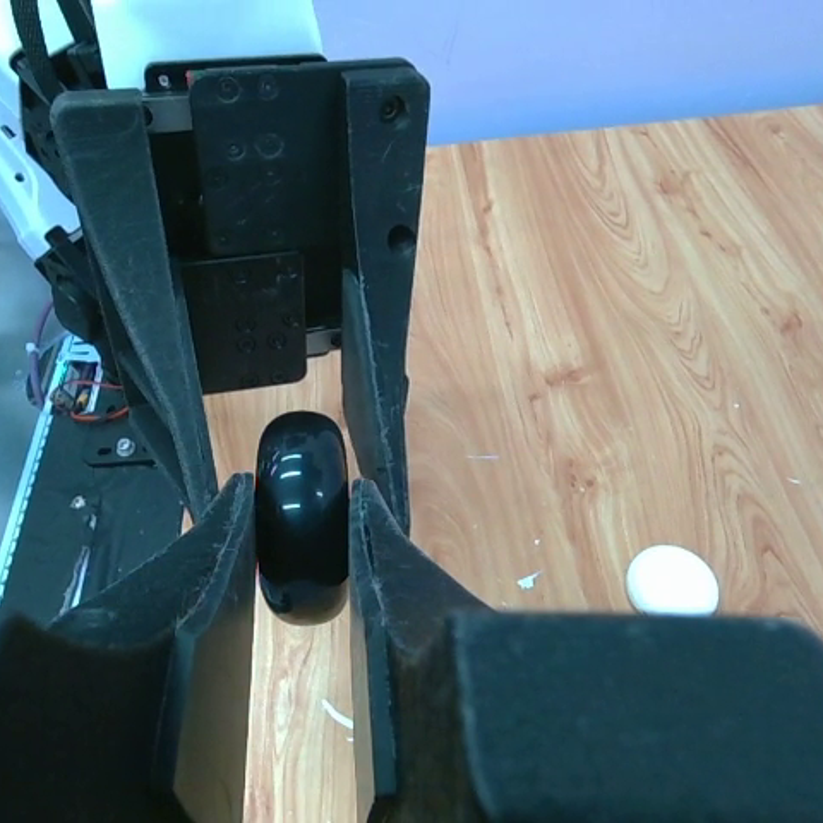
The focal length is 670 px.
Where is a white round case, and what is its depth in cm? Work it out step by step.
Location: (672, 582)
Edge pixels: (626, 580), (715, 580)
Apparent size = 715 - 626 = 89 px
Physical size ≈ 4.8 cm
Distance from the camera = focal length · physical size / apparent size = 670 · 4.8 / 89 = 36.1 cm
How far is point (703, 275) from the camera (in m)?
0.551
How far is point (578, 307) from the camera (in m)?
0.543
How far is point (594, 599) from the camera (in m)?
0.402
